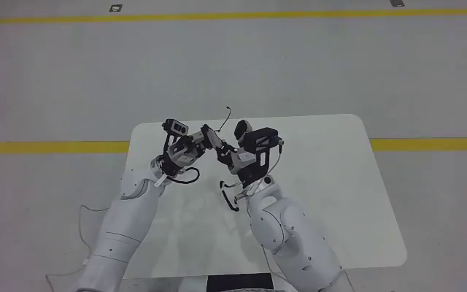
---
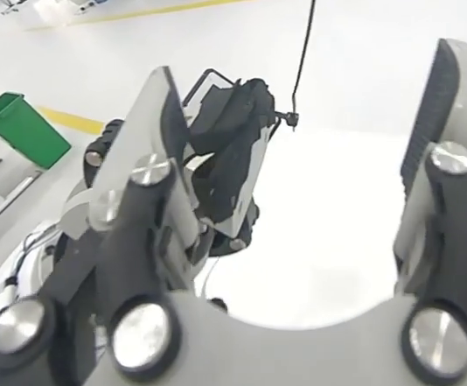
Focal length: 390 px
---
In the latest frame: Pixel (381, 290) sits 45.4cm from the camera.
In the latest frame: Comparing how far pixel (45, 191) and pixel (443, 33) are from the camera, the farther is pixel (45, 191).
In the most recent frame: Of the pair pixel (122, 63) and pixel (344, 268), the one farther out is pixel (122, 63).
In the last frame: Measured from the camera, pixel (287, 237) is 56.1cm away.
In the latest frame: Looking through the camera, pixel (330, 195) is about 55.8cm away.
